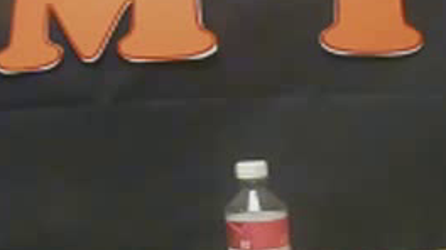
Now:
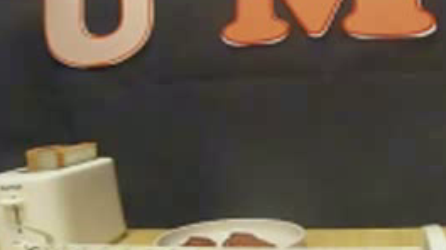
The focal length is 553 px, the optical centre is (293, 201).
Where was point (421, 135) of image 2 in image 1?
[197, 166]
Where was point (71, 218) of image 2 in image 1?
out of view
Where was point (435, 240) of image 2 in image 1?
out of view
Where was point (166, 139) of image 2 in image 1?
out of view
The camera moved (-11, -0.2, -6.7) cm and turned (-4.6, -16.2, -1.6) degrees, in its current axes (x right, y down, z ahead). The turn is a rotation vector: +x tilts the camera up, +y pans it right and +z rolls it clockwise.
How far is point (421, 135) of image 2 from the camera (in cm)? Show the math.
Match in image 1: (197, 166)
Lens distortion: too large to triangulate
Depth ≈ 83.0 cm
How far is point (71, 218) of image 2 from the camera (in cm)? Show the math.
Match in image 1: out of view, so can't triangulate
Depth ≈ 68.7 cm
